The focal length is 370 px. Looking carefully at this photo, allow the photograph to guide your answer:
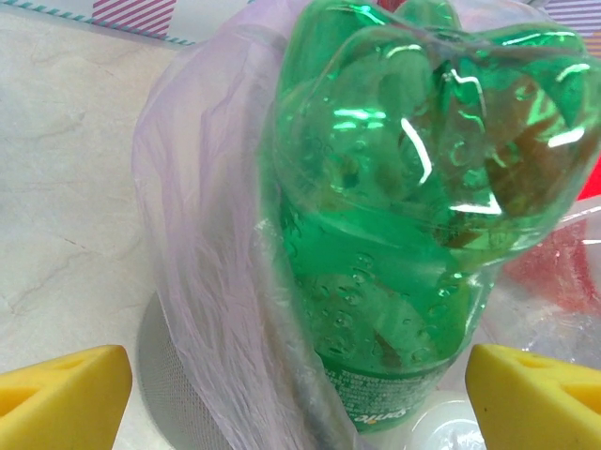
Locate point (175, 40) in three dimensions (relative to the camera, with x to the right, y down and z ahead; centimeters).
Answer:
(-16.3, -25.2, 49.6)

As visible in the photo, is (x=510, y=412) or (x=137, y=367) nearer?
(x=510, y=412)

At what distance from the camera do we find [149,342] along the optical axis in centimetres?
31.5

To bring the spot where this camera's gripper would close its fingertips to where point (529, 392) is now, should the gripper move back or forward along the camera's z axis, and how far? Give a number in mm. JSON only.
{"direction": "back", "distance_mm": 22}

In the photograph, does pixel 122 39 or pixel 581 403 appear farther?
pixel 122 39

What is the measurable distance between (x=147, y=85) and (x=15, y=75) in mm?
125

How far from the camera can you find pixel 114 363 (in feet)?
0.283

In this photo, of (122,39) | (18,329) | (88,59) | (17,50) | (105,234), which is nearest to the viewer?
(18,329)

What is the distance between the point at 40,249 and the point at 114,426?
0.273 metres

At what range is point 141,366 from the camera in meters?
0.304

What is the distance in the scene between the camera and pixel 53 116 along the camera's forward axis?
354 millimetres

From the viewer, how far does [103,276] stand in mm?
318

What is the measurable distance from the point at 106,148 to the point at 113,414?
1.117ft

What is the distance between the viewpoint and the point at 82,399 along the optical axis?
0.074m

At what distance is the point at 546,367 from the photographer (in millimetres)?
76

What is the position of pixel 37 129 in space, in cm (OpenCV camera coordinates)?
(-24.1, -9.0, 34.0)

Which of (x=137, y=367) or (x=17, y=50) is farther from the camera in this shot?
(x=17, y=50)

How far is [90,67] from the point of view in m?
0.398

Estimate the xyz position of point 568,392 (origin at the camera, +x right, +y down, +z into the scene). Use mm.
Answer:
(51, 31, 68)

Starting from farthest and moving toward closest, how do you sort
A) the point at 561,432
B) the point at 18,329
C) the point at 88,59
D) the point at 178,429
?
1. the point at 88,59
2. the point at 178,429
3. the point at 18,329
4. the point at 561,432

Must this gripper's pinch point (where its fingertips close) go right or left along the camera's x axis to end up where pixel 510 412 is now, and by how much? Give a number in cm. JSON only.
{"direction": "right", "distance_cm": 4.4}

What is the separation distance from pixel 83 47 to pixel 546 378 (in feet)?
1.613

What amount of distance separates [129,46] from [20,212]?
0.245 m

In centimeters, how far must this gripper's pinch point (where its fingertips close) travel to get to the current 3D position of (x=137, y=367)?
26.0

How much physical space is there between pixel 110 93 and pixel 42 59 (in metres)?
0.067

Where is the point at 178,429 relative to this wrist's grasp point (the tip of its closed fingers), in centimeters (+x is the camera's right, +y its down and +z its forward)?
(-9.6, 13.2, 20.6)

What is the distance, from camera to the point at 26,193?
0.313 meters
